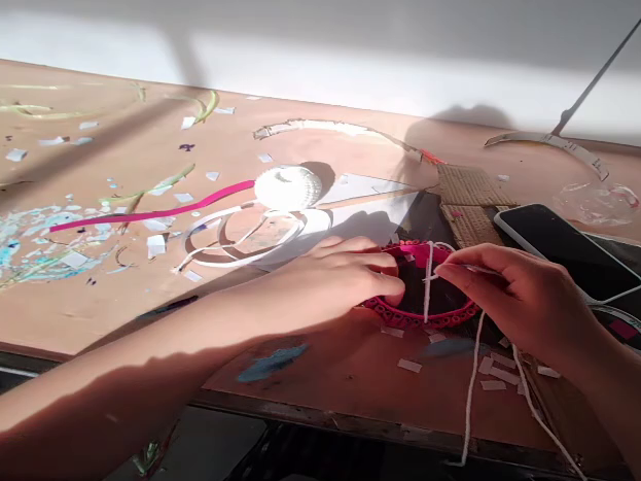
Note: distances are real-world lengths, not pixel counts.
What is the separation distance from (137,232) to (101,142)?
0.237 metres

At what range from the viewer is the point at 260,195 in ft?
1.204

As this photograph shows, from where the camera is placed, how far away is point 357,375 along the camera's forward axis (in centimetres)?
25.5

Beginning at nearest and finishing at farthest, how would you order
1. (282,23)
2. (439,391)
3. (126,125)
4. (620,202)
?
(439,391), (620,202), (282,23), (126,125)

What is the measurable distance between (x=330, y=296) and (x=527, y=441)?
7.95 inches

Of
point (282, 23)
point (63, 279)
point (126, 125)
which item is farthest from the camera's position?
point (126, 125)

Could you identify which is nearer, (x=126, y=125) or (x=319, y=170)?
(x=319, y=170)

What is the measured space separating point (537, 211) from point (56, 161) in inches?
24.17

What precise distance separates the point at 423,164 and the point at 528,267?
1.060ft

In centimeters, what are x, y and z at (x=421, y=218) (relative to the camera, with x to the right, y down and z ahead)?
(11.9, -3.3, 36.9)

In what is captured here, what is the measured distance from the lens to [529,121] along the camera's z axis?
500 millimetres

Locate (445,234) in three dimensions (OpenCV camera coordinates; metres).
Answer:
(0.140, -0.009, 0.349)

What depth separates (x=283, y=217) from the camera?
380 mm

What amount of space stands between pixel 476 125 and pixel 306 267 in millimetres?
514

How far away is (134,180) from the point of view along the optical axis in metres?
0.431

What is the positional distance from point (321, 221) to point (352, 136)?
0.243m

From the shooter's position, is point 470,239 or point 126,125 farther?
point 126,125

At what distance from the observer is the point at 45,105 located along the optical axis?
0.559m

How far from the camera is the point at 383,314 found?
10.50 inches

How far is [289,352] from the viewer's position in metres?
0.272

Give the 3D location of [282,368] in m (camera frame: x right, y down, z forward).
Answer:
(-0.028, 0.133, 0.264)

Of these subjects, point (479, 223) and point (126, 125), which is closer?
point (479, 223)

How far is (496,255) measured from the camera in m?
0.190
